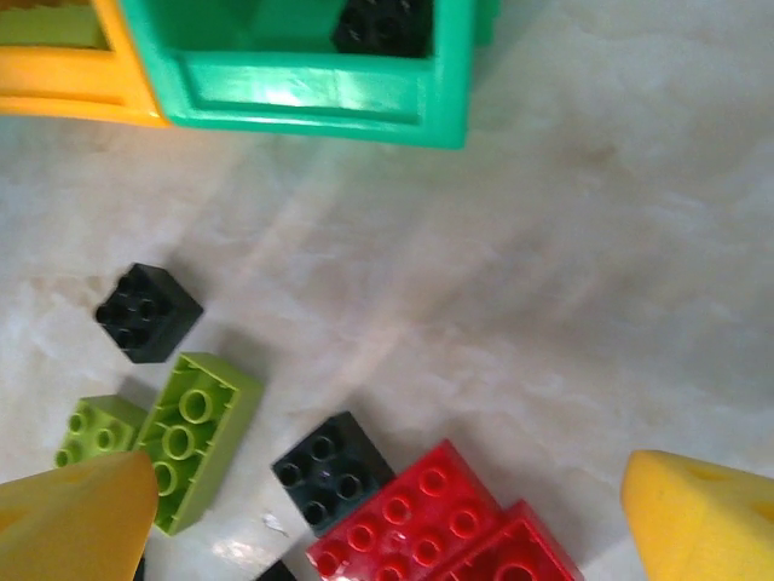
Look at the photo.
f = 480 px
**To separate the black square located at column 330, row 470 from the long lime brick located at column 194, row 436 by inserting the gripper between them, on which side of the long lime brick located at column 194, row 436 does it enter in the image, right or left?**
right

**To pass between the black square located at column 330, row 470 and the small lime brick located at column 91, row 431 without going around either, which side of the black square located at column 330, row 470 should the fingers skim past, left or right?**
left

**After spinning the image half a turn, is the long lime brick located at column 194, row 436 on the right-hand side?**
yes

